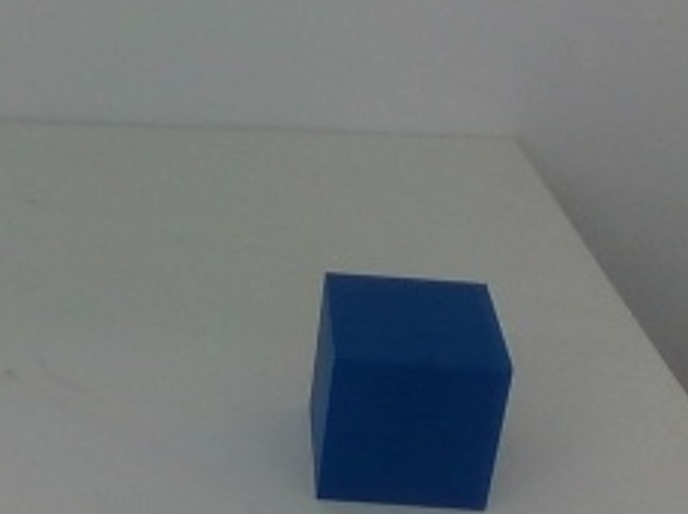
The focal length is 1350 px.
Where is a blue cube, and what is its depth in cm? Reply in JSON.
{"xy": [402, 386], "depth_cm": 37.0}
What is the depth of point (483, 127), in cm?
65.7
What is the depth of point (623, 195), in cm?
67.7
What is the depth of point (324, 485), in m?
0.392
